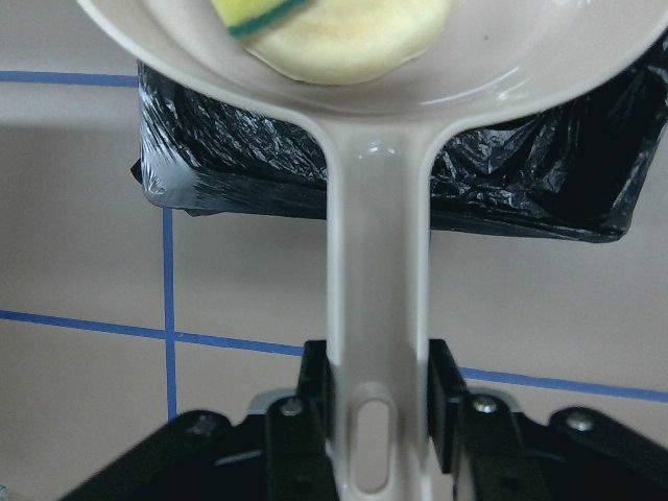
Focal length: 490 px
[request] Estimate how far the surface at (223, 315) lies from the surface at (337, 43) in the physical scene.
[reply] 0.324 m
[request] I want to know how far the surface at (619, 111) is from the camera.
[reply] 0.293 m
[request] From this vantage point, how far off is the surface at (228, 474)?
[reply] 0.100 m
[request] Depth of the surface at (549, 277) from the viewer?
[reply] 0.407 m
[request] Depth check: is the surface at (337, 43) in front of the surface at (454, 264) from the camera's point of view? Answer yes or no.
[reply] yes
